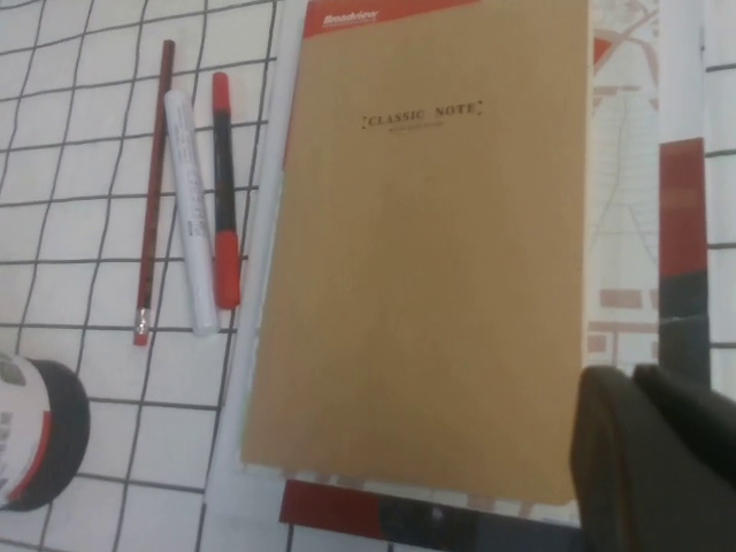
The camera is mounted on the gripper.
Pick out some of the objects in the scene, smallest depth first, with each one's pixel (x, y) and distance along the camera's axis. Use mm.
- brown notebook: [423, 321], 286 mm
- black and white jar: [45, 421], 332 mm
- red and black marker: [227, 251], 360 mm
- white marker: [193, 227], 370 mm
- red pencil: [148, 248], 390 mm

